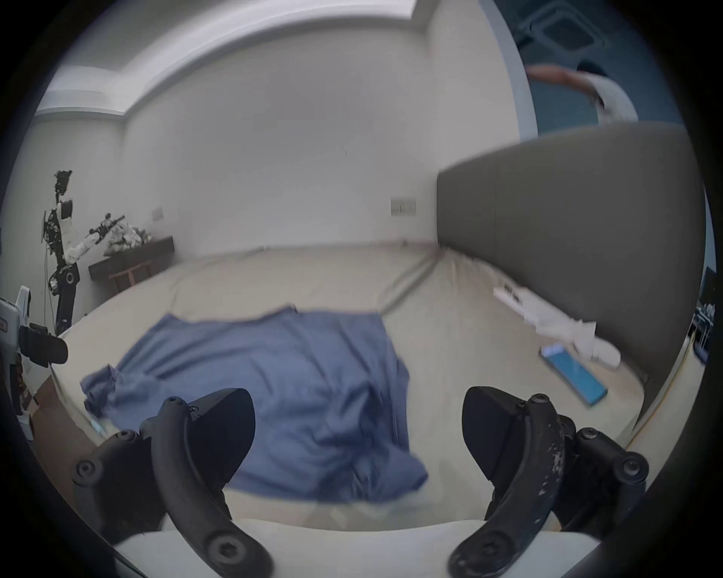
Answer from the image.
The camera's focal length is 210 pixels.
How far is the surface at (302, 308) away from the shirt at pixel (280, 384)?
Estimated: 10.9 inches.
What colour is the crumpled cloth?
Dull blue
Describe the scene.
Two dark gripper jaws reach over a pale, covered surface with a rumpled piece of fabric spread on it. A flat phone-like object and a white item lie to the right beside a grey panel, and part of a person is visible beyond it. Pale walls rise behind, and robotic-looking equipment stands on the left.
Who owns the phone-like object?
I can't tell from the photo who owns it.
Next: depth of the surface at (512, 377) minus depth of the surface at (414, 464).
The surface at (512, 377) is farther by 4.1 inches.
